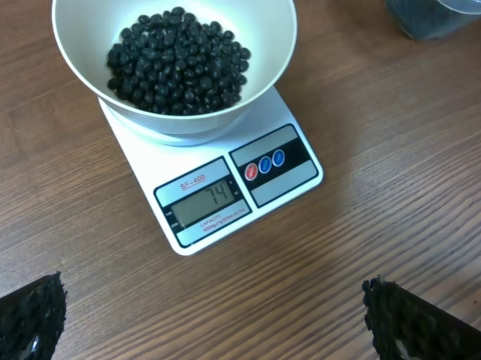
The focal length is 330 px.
The bowl @ column 89, row 20 lies ahead of the gripper tips, along the gripper axis, by 20.9 cm.
Horizontally, the bowl @ column 89, row 20 is offset from the gripper to the left.
With respect to the gripper tips, the lateral displacement of the scale @ column 218, row 176 is 0.4 cm to the left.
The remaining forward travel before the fingers are even with the scale @ column 218, row 176 is 18.3 cm.
As shown by the wrist cam, the gripper reaches the bowl @ column 89, row 20 in aim by moving up.
